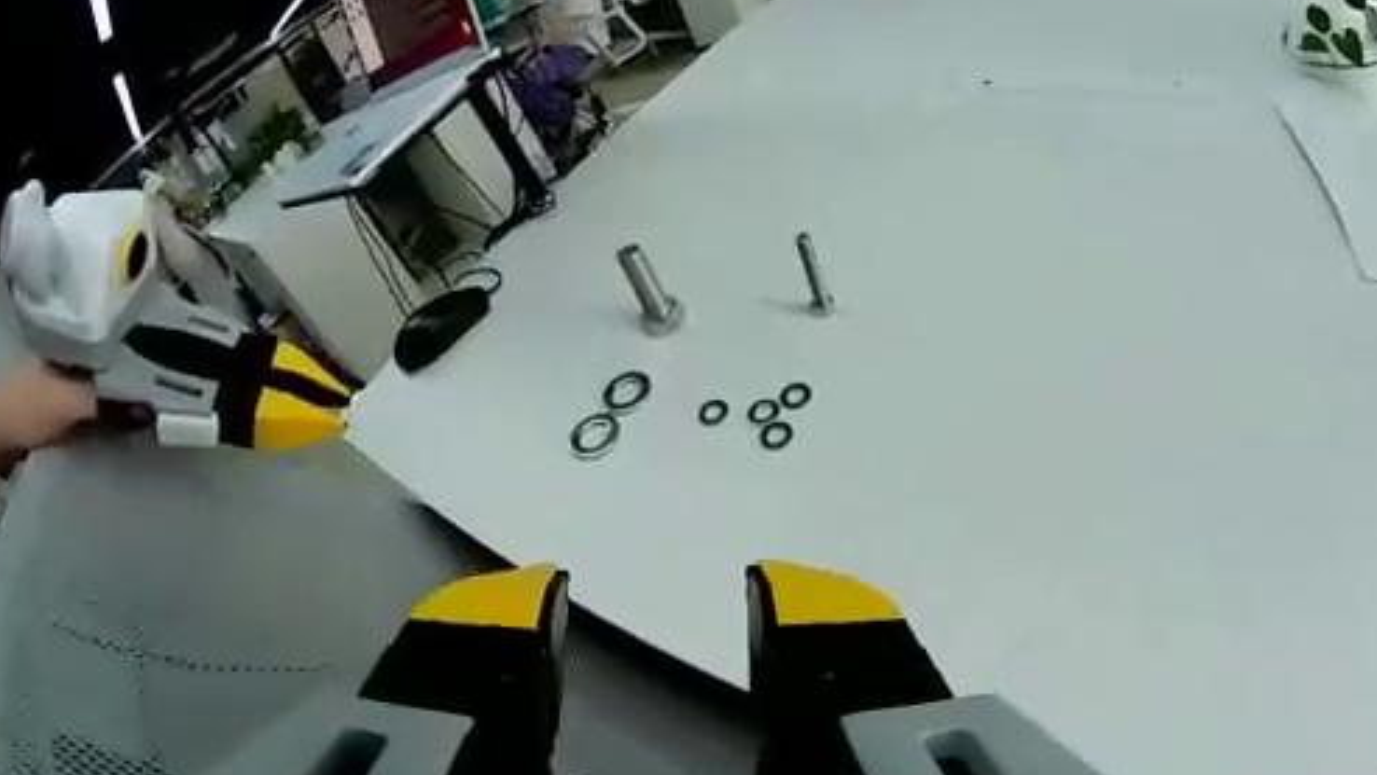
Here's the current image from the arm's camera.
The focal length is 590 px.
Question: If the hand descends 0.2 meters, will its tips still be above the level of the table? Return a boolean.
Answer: false

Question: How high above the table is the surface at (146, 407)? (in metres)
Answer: 0.209 meters

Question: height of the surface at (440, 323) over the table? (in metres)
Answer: 0.017 meters

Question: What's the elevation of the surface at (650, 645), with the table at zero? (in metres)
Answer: 0.000 meters

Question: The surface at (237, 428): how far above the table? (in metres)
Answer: 0.172 meters

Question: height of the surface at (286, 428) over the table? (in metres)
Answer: 0.155 meters

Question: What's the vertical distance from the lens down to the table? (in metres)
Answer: 0.264 meters

